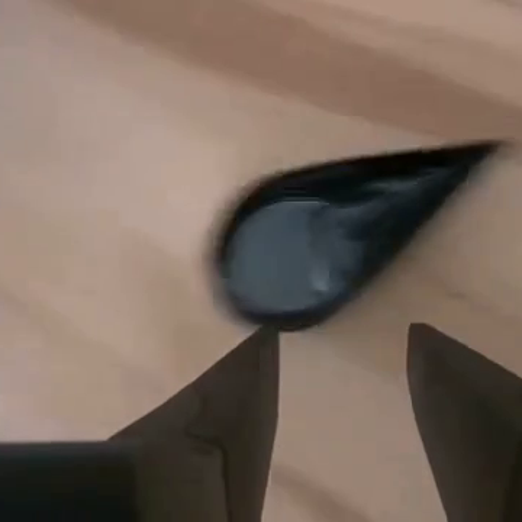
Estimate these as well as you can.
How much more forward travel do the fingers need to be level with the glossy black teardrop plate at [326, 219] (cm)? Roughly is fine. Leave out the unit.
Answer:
6
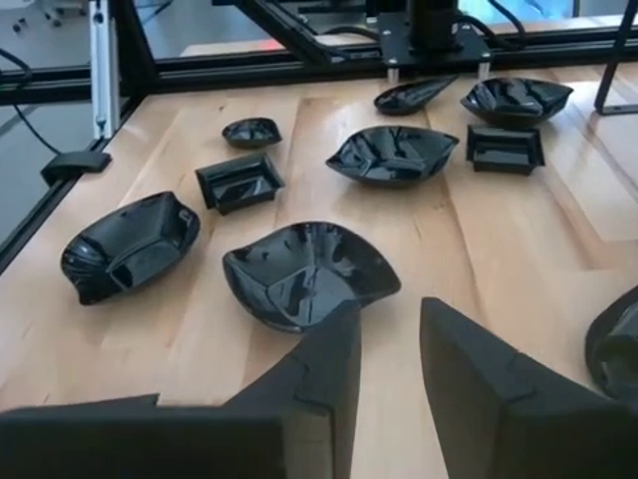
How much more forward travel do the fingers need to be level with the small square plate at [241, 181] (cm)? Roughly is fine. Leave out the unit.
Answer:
26
